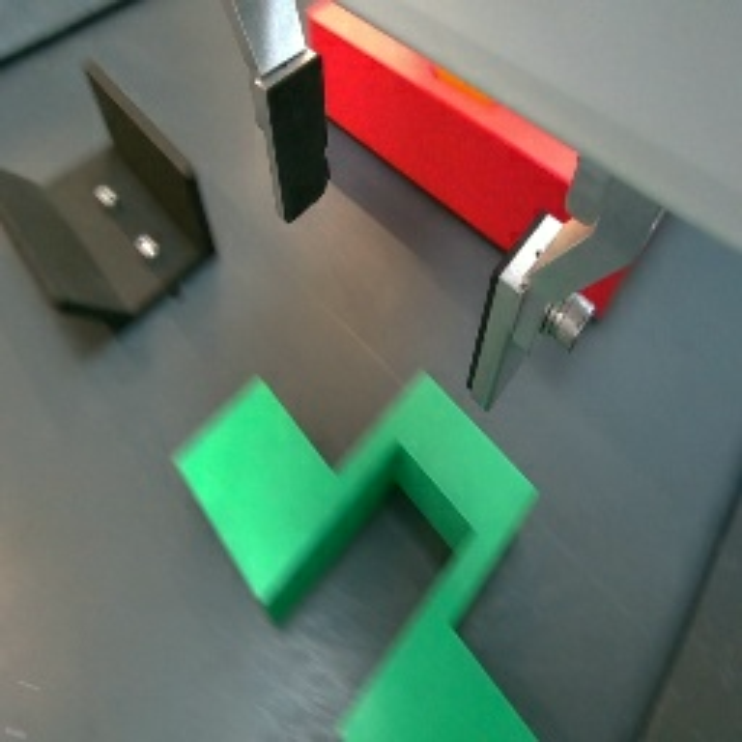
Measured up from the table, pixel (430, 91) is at 5 cm.
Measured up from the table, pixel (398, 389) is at 0 cm.
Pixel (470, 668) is 3 cm above the table.
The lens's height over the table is 20 cm.
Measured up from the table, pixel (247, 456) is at 3 cm.
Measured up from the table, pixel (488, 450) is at 3 cm.
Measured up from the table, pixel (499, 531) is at 3 cm.
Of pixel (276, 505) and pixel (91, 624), pixel (276, 505) is higher.
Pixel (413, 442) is 3 cm above the table.
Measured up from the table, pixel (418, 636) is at 3 cm.
